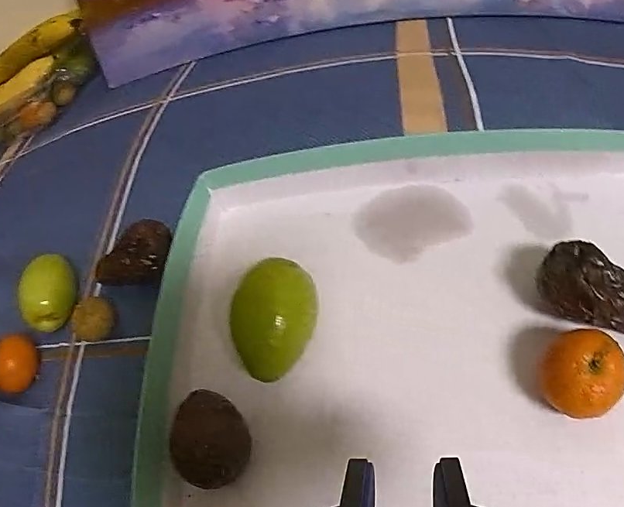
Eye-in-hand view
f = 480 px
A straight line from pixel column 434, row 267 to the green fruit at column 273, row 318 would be 81 millimeters long.
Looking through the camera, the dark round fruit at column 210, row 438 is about 168 millimeters away.
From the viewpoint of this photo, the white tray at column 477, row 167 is 242 millimeters away.
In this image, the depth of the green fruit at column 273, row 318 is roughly 188 millimeters.
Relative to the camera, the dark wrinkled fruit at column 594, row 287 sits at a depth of 161 millimeters.
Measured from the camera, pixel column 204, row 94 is 369 millimeters away.
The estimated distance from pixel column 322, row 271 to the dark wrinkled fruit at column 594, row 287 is 126 millimeters.
